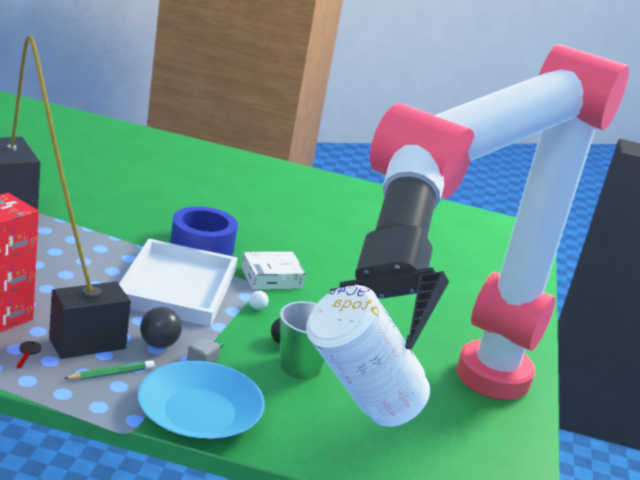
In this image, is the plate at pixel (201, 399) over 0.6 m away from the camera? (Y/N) Y
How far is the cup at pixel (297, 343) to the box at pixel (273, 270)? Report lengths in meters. 0.25 m
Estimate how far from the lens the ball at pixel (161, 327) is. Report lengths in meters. 1.30 m
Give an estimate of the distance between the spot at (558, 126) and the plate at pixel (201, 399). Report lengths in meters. 0.56 m
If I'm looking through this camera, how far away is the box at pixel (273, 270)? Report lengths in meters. 1.53 m
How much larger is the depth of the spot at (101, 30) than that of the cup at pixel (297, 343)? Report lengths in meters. 2.66 m
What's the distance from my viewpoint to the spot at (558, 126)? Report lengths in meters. 1.21 m
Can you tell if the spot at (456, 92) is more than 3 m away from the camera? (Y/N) Y
